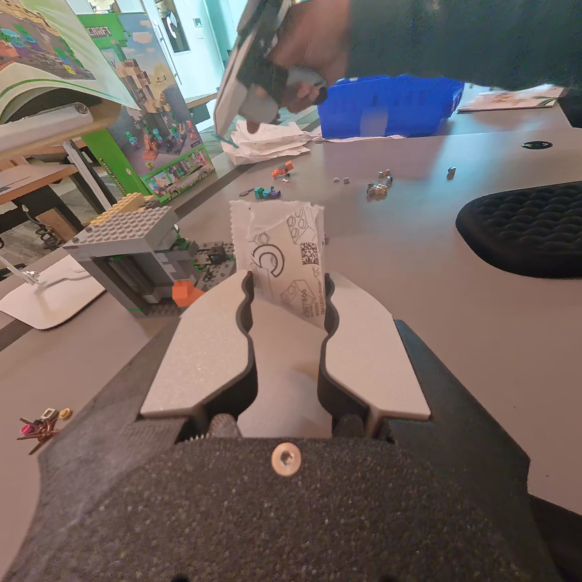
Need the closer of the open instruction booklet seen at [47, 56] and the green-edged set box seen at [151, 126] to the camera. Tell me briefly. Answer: I'd say the open instruction booklet.
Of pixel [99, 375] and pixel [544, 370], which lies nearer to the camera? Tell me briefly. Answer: Pixel [544, 370].
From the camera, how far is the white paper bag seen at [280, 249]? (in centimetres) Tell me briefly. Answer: It's 11.9 centimetres away.
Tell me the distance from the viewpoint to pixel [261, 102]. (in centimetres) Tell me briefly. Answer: Depth: 26.3 centimetres.
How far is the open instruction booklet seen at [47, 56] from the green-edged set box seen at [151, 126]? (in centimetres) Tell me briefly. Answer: About 21.4 centimetres, straight-line.
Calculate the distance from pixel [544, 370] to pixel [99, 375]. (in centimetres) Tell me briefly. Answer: roughly 34.5 centimetres
